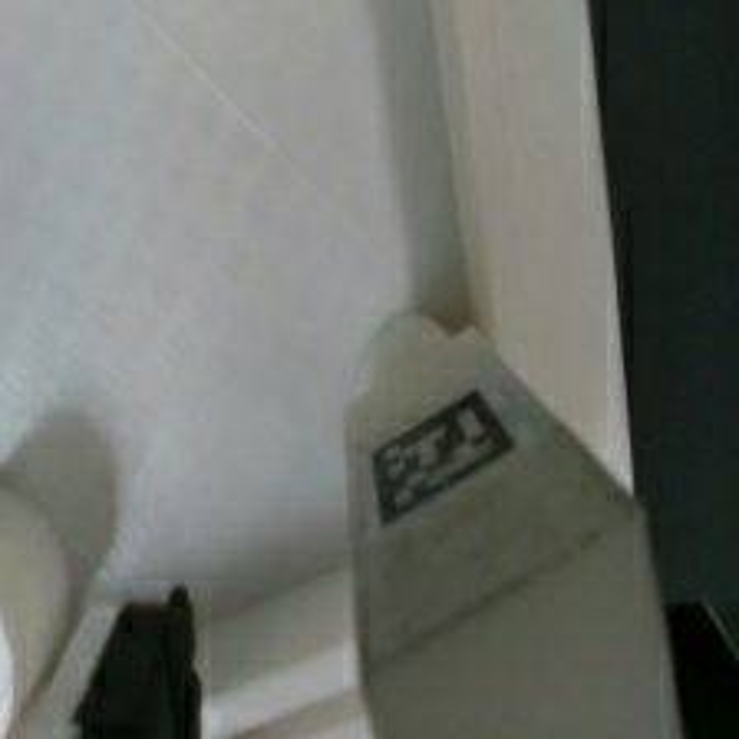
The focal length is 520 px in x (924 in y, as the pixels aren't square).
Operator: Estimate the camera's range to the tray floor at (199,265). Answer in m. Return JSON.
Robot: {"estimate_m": 0.136}
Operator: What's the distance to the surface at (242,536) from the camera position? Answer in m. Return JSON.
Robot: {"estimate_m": 0.145}
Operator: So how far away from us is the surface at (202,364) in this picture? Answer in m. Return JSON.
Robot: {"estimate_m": 0.139}
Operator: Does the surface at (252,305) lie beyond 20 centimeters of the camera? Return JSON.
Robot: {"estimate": false}
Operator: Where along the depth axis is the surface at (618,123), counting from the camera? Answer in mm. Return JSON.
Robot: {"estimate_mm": 137}
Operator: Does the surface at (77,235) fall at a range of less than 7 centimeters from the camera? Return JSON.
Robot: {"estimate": false}
